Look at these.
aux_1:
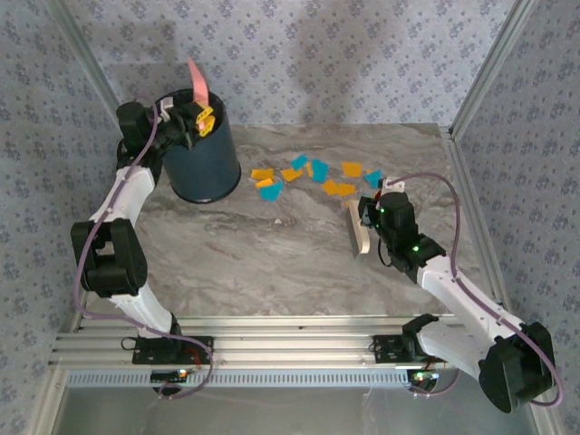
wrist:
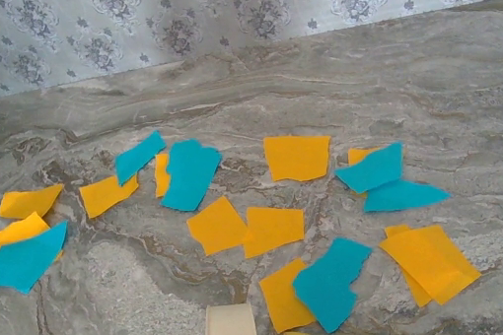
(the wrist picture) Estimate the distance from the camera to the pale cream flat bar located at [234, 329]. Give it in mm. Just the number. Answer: 98
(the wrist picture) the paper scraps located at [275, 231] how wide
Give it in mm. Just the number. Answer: 51
